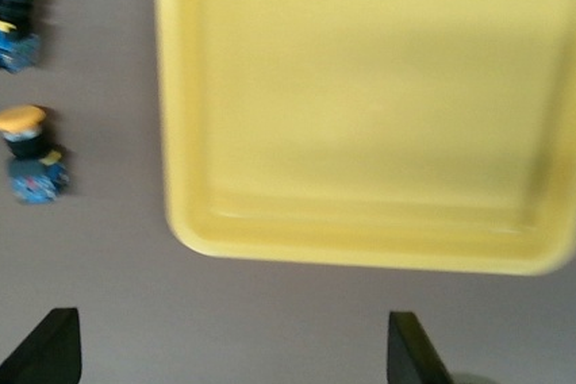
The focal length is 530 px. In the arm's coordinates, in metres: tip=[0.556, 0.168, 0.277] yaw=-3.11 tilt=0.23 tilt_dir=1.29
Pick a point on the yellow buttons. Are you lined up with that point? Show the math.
Yellow buttons: at (10, 10)
Where the gripper would land: (282, 94)
Error right in the image ≈ -0.198 m
Error up in the image ≈ 0.071 m
Image right, in the arm's axes = (cos(yaw), sin(yaw)) = (cos(-3.11), sin(-3.11)) = (-1.000, -0.032)
Image up, in the arm's axes = (-sin(yaw), cos(yaw)) = (0.032, -1.000)
Move = error right · image right + error up · image up = -0.198 · (-1.000, -0.032) + 0.071 · (0.032, -1.000) = (0.200, -0.065) m
New position = tip + move = (0.556, 0.168) + (0.200, -0.065) = (0.756, 0.103) m
Distance to move = √(0.200² + (-0.065)²) = 0.210 m
Lined up (within 0.02 m)? 0.210 ≥ 0.02, so no
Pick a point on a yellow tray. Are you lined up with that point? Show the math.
Yellow tray: at (400, 98)
Where the gripper would land: (282, 94)
Error right in the image ≈ 0.094 m
Error up in the image ≈ -0.002 m
Image right, in the arm's axes = (cos(yaw), sin(yaw)) = (cos(-3.11), sin(-3.11)) = (-1.000, -0.032)
Image up, in the arm's axes = (-sin(yaw), cos(yaw)) = (0.032, -1.000)
Move = error right · image right + error up · image up = 0.094 · (-1.000, -0.032) + (-0.002) · (0.032, -1.000) = (-0.094, -0.001) m
New position = tip + move = (0.556, 0.168) + (-0.094, -0.001) = (0.462, 0.167) m
Distance to move = √((-0.094)² + (-0.001)²) = 0.094 m
Lined up (within 0.02 m)? 0.094 ≥ 0.02, so no
